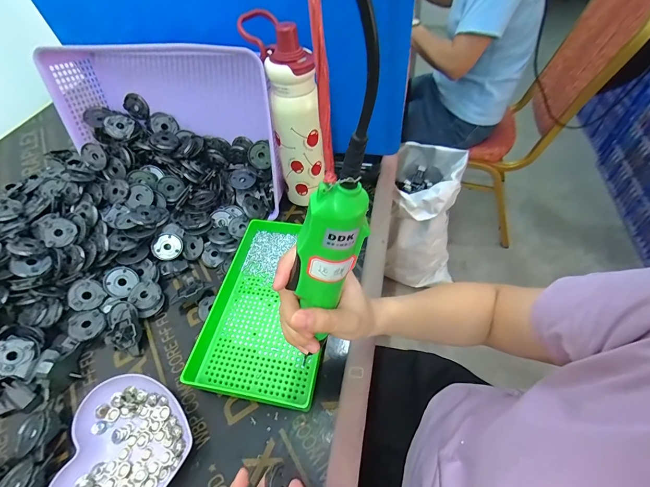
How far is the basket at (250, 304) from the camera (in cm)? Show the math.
Edge pixels: (281, 222), (244, 399)
Real span ≈ 24.9 cm
Span in the image = √((281 − 244)² + (399 − 222)²) = 181 px
Focal length ≈ 310 px
Distance from the camera = focal length × real span ÷ span in the image = 310 × 24.9 ÷ 181 = 42.6 cm
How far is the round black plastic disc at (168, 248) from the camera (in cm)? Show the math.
Edge pixels: (150, 246), (182, 246)
Real span ≈ 5.1 cm
Span in the image = 182 − 150 = 32 px
Distance from the camera = focal length × real span ÷ span in the image = 310 × 5.1 ÷ 32 = 49.4 cm
